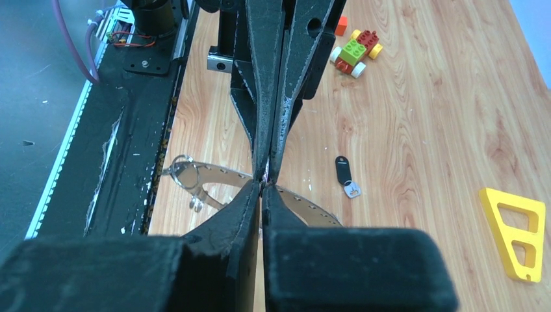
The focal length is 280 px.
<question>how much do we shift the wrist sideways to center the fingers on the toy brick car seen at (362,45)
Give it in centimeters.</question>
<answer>right: 15.6 cm</answer>
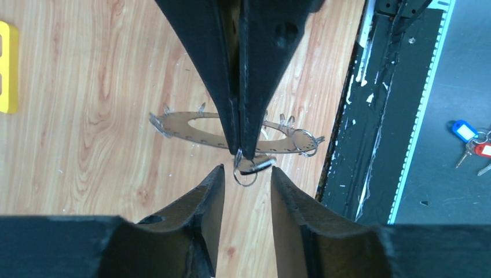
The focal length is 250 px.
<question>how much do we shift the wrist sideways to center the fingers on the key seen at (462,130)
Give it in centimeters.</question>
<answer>right: 34.0 cm</answer>
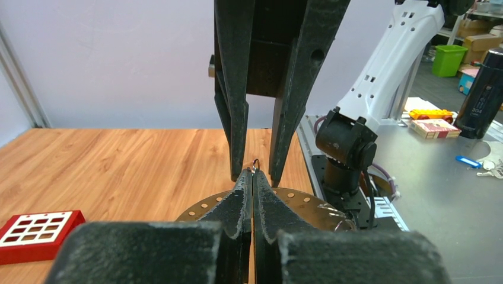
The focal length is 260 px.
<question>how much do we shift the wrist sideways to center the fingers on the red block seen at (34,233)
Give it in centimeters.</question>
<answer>left: 31.1 cm</answer>
